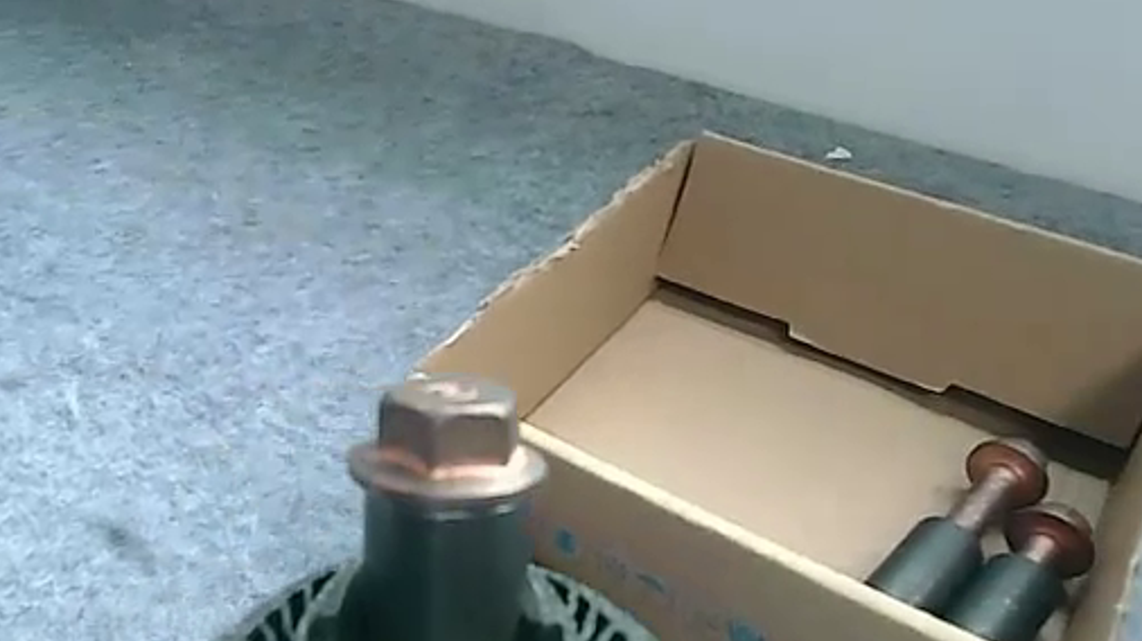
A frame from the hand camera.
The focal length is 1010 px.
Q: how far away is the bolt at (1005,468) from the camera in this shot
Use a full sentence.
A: In camera coordinates, the bolt at (1005,468) has a depth of 26.5cm.
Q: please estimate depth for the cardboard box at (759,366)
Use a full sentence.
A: The cardboard box at (759,366) appears at a camera distance of 32.0cm.
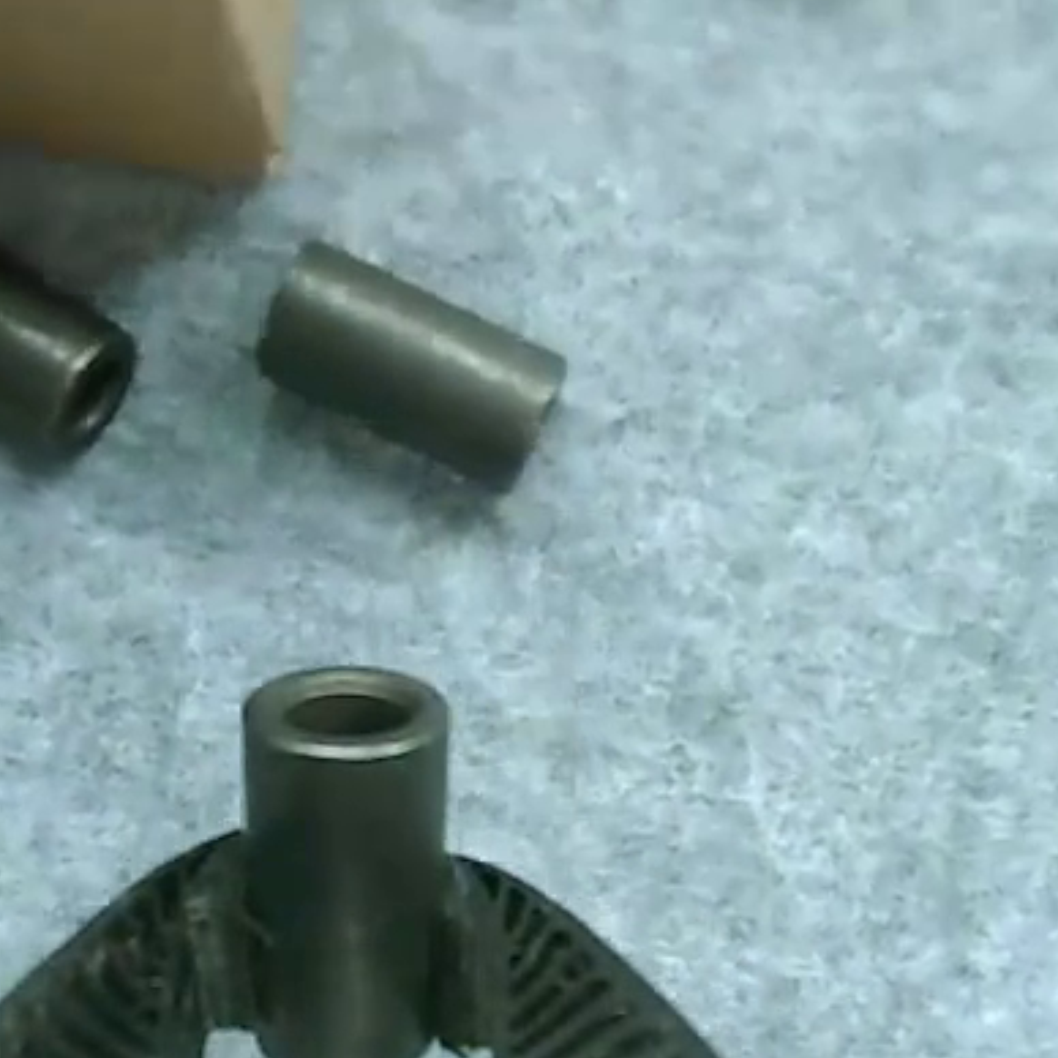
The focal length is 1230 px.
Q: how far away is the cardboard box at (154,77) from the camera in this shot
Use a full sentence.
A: In camera coordinates, the cardboard box at (154,77) has a depth of 13.0cm.
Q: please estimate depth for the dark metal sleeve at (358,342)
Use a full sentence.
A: The dark metal sleeve at (358,342) appears at a camera distance of 14.5cm.
